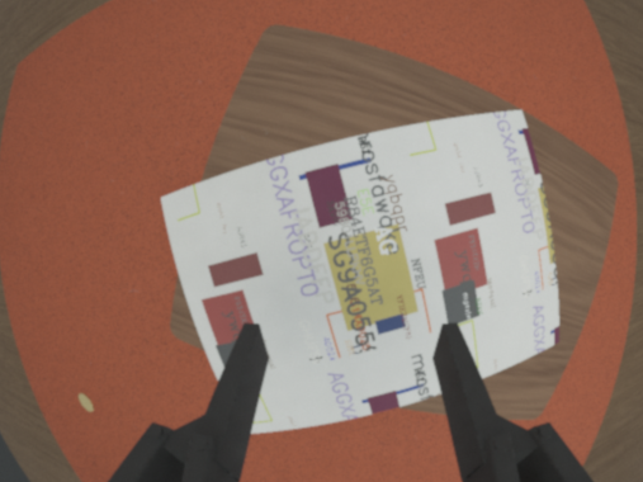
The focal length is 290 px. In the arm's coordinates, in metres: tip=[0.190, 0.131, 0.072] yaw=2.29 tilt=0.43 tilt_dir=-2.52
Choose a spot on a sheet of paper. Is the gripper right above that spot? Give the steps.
Sheet of paper: pixel (372, 263)
Where the gripper would land: (345, 290)
Offset right in the image ≈ 0.019 m
Offset up in the image ≈ 0.019 m
Image right, in the arm's axes = (cos(yaw), sin(yaw)) = (cos(2.29), sin(2.29)) = (-0.659, 0.752)
Image up, in the arm's axes = (-sin(yaw), cos(yaw)) = (-0.752, -0.659)
Move = offset right * image right + offset up * image up = 0.019 * (-0.659, 0.752) + 0.019 * (-0.752, -0.659) = (-0.027, 0.002) m
Goal = tip + move = (0.190, 0.131) + (-0.027, 0.002) = (0.163, 0.133) m
Distance to move = sqrt((-0.027)^2 + 0.002^2) = 0.027 m
Lined up (within 0.02 m)? 0.027 >= 0.02, so no
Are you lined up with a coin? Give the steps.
Coin: pixel (86, 402)
Where the gripper would land: (345, 290)
Offset right in the image ≈ -0.297 m
Offset up in the image ≈ -0.148 m
Image right, in the arm's axes = (cos(yaw), sin(yaw)) = (cos(2.29), sin(2.29)) = (-0.659, 0.752)
Image up, in the arm's axes = (-sin(yaw), cos(yaw)) = (-0.752, -0.659)
Move = offset right * image right + offset up * image up = -0.297 * (-0.659, 0.752) + (-0.148) * (-0.752, -0.659) = (0.307, -0.126) m
Goal = tip + move = (0.190, 0.131) + (0.307, -0.126) = (0.497, 0.005) m
Distance to move = sqrt(0.307^2 + (-0.126)^2) = 0.332 m
Lined up (within 0.02 m)? 0.332 >= 0.02, so no
